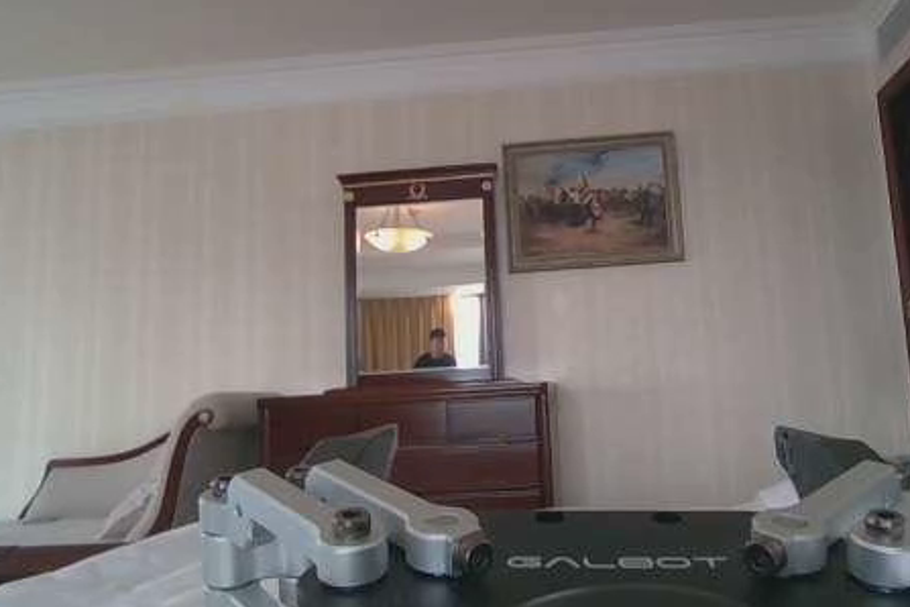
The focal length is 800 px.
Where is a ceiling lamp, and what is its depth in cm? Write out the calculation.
Pixel: (400, 233)
Endpoints: (381, 252), (417, 216)
Size in the image = √((417 - 381)² + (252 - 216)²) = 51 px
True size ≈ 23.0 cm
Distance = focal length · true size / size in the image = 800 · 23.0 / 51 = 360.8 cm
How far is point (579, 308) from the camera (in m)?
3.564
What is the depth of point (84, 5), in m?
3.172
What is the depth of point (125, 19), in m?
3.304
